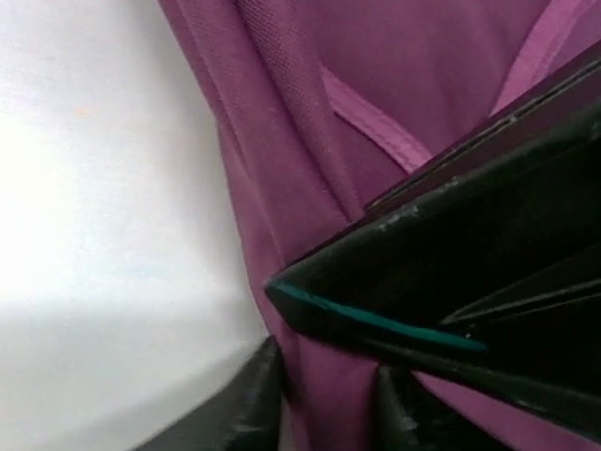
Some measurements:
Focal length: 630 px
Input: Which one is less deep in the scene, pixel (459, 172) or pixel (222, 295)?
Output: pixel (459, 172)
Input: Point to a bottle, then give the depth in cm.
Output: I can't tell, because I don't see any bottle.
Input: Find the thin teal strip. Give the pixel, then the depth in cm.
Output: (375, 320), 11.7 cm
Input: Tell me the distance from the camera to pixel (437, 435). Report lengths in cm.
Output: ~8.7 cm
